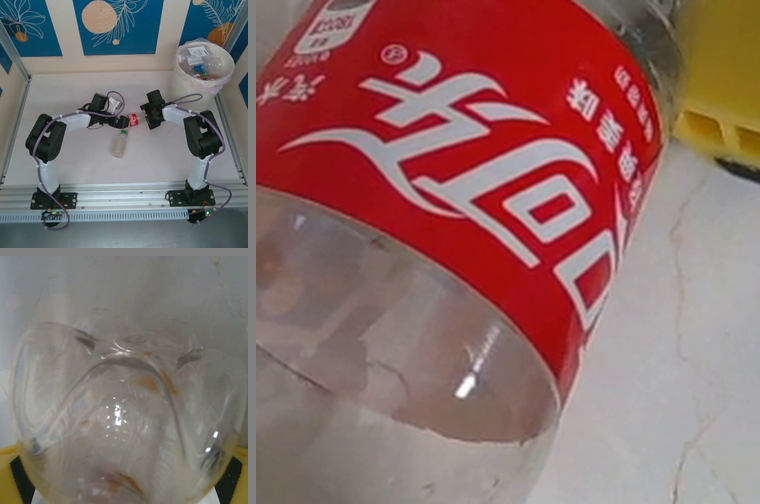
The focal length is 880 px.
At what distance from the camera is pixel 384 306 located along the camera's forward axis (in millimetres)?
101

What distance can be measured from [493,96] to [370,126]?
0.64 inches

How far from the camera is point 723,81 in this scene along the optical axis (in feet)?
0.64

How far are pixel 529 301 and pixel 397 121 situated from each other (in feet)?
0.09

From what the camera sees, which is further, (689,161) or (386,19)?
(689,161)

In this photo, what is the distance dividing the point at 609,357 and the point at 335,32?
0.345 ft

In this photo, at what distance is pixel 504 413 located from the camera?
0.358 feet

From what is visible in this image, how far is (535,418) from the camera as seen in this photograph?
0.11 metres

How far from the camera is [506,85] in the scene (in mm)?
111

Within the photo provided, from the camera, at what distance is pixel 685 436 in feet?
0.67

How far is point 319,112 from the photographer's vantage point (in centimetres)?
10.7

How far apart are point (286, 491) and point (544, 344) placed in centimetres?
3.6

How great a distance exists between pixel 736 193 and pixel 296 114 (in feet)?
0.50

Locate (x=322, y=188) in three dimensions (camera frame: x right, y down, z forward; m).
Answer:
(-0.022, -0.007, 0.101)

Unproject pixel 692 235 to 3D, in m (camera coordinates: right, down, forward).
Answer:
(0.044, -0.004, 0.220)

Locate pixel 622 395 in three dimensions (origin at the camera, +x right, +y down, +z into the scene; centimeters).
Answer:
(2.4, 3.1, 19.5)

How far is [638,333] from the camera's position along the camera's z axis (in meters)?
0.20

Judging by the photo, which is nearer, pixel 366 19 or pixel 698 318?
pixel 366 19

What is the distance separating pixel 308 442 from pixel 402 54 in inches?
1.95

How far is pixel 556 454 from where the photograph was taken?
0.593 feet

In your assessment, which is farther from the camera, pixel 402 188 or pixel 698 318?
pixel 698 318
